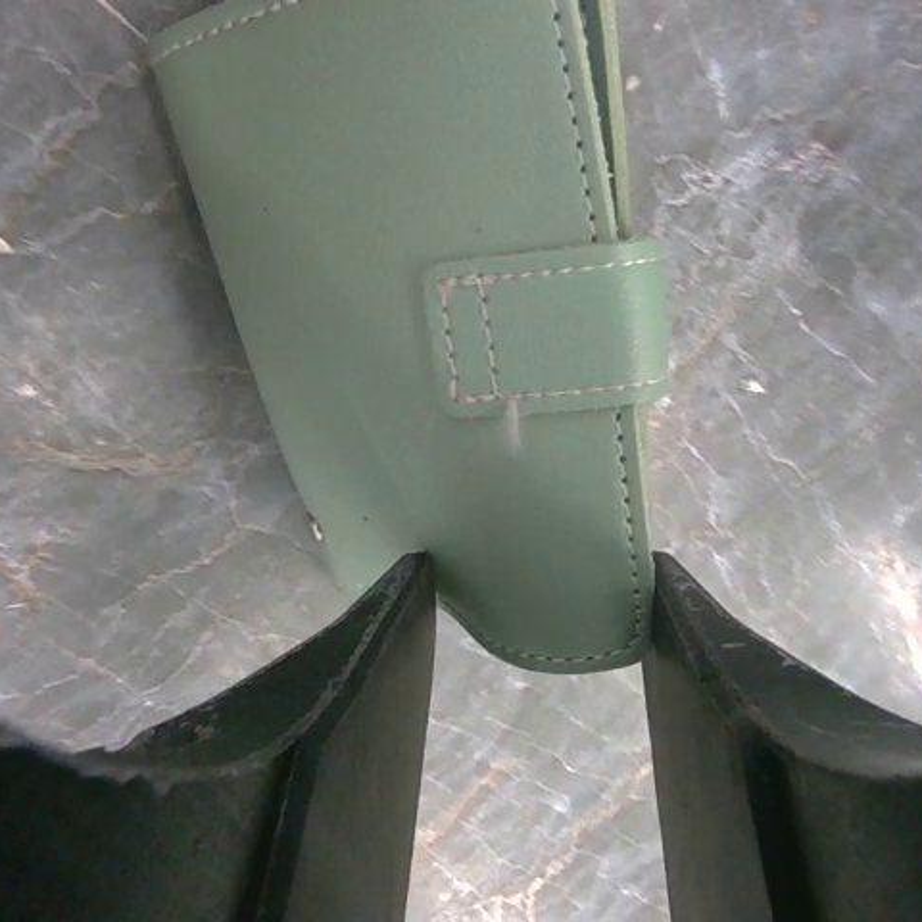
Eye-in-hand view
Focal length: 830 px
Width-wise, the fastened strap at x=548, y=321 comes in at 2.2 centimetres.
From one end to the other, the fastened strap at x=548, y=321 is roughly 3.4 centimetres.
In this image, the depth of the fastened strap at x=548, y=321 is roughly 11.5 centimetres.
